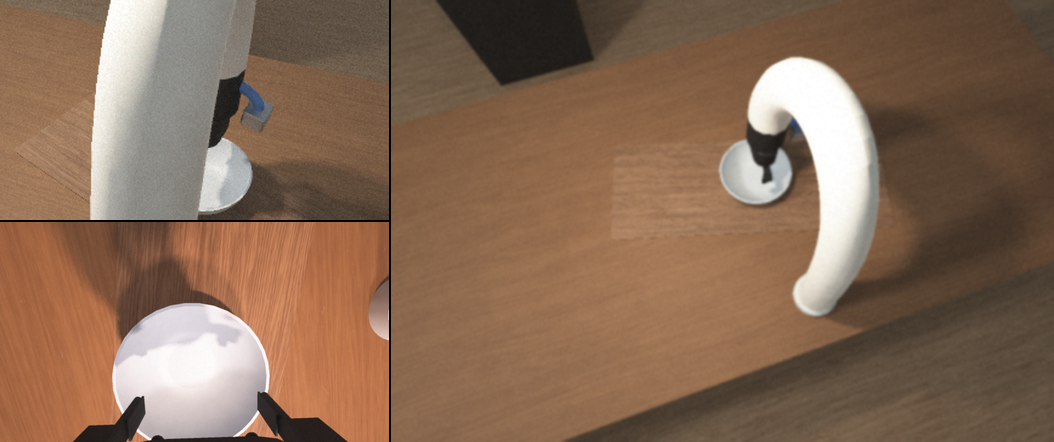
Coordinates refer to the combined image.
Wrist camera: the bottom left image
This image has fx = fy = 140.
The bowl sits 3 in from the gripper's fingertips.
